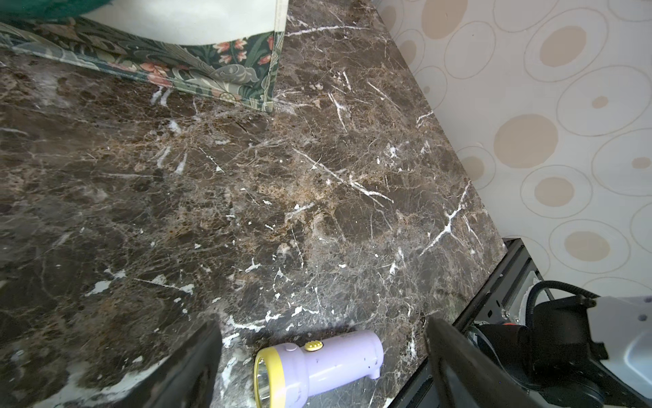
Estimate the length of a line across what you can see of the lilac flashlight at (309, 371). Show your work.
Physical size: about 11.9 cm
Edges: (253, 381), (382, 360)
Size in pixels = sqrt((382 - 253)^2 + (381 - 360)^2) = 131 px
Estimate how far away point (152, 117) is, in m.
0.23
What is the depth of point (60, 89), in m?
0.20
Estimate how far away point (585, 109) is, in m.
0.41
